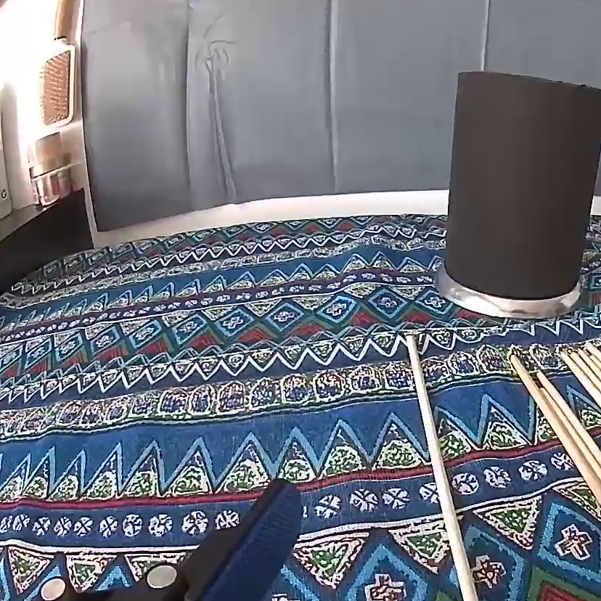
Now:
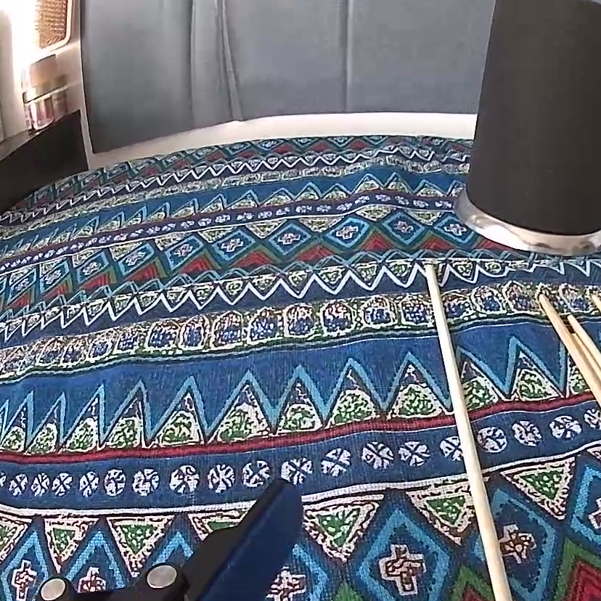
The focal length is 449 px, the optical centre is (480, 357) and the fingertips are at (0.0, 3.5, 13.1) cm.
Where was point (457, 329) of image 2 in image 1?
[435, 391]
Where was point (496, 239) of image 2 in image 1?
[473, 309]
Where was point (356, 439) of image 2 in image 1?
[345, 487]
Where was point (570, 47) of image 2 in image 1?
[527, 124]
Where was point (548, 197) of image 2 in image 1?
[517, 266]
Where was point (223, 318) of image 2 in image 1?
[227, 387]
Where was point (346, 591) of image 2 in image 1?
out of view
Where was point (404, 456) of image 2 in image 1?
[387, 501]
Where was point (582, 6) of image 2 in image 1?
[534, 84]
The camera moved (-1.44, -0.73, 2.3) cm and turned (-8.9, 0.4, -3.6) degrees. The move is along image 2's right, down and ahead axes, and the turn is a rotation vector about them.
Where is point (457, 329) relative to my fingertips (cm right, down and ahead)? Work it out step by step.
Match in image 1: (435, 391)
Lens distortion: small
Corrected for the turn = (435, 391) rotated by (8.9, -0.4, 3.6) degrees = (432, 318)
Disparity in x = 432 - 457 = -25 px
Pixels from centre = 432 - 480 = -48 px
Depth = (focal length * move right - pixels from centre * move ahead) / disparity = (449 * (-1.44) - (-48) * 2.3) / (-25) = (-646.56 - (-110.4)) / (-25) = -536.16 / (-25) = 21.4 cm
Right of the camera = (x - centre x) * depth / focal length = (457 - 480) * 21.4 / 449 = -1.1 cm
Down from the camera = (y - centre y) * depth / focal length = (329 - 357) * 21.4 / 449 = -1.3 cm
From the fingertips = (right, down, depth) - fingertips = (-1.1, -1.3, 21.4) - (0.0, 3.5, 13.1) = (-1.1, -4.8, 8.3) cm
Would closing now pinch that exact spot? no
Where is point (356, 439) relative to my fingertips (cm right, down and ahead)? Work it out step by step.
Match in image 1: (345, 487)
Lens distortion: too large to triangulate
Depth ~ 15.6 cm
Right of the camera ~ -4.5 cm
Down from the camera ~ 3.0 cm
From the fingertips = (right, down, depth) - fingertips = (-4.5, 3.0, 15.6) - (0.0, 3.5, 13.1) = (-4.5, -0.5, 2.5) cm
Would closing now pinch that exact spot? no
